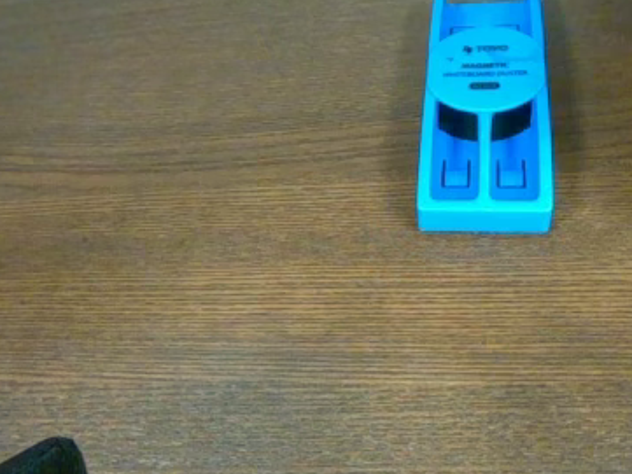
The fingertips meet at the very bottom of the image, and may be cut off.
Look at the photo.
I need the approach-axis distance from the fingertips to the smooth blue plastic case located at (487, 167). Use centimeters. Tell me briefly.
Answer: 14.9 cm.
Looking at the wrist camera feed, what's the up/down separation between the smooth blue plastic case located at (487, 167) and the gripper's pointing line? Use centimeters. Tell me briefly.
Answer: It's 0.7 cm up.
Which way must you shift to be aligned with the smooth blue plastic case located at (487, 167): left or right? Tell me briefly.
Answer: The answer is right.
